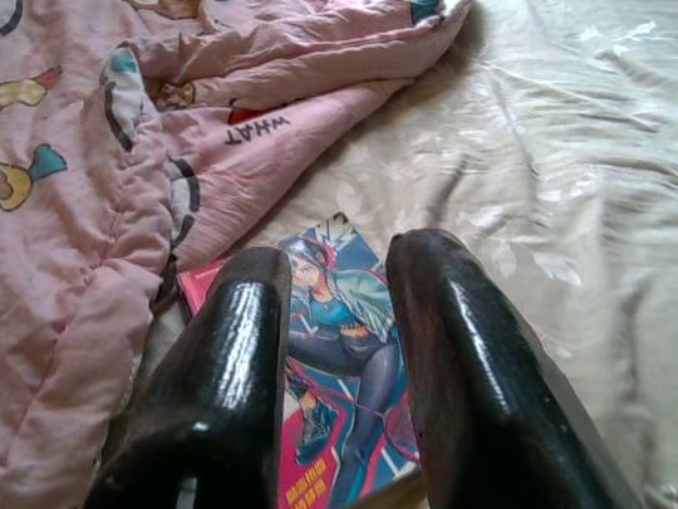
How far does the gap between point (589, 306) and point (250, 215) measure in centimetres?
28.1

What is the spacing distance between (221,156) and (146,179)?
0.084 meters

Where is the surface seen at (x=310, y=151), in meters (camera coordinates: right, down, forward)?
(-0.029, -0.100, 0.487)

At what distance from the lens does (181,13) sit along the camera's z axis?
2.386ft

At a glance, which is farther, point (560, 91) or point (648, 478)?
point (560, 91)

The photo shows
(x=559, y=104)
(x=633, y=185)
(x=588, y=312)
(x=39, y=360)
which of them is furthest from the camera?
(x=559, y=104)

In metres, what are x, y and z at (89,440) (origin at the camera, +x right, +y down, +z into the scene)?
(-0.145, 0.108, 0.283)

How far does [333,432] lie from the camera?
305 millimetres

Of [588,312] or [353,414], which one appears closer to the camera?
[353,414]

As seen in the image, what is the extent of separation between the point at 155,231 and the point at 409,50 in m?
0.371

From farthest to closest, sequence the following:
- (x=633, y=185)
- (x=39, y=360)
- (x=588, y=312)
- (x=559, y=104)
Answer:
1. (x=559, y=104)
2. (x=633, y=185)
3. (x=588, y=312)
4. (x=39, y=360)

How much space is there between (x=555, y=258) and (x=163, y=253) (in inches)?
12.44

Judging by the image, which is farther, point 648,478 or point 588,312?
point 588,312

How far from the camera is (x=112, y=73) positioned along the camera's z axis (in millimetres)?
457

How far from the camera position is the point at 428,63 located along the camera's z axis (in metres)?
0.614

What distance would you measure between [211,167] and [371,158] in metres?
0.161

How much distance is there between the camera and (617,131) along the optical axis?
1.823 feet

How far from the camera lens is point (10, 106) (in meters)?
0.543

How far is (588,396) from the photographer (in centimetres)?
33.1

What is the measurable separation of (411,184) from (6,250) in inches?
13.49

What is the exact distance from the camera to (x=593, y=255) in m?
0.421

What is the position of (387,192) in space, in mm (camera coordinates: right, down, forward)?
(44, -58, 478)

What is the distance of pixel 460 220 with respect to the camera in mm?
451
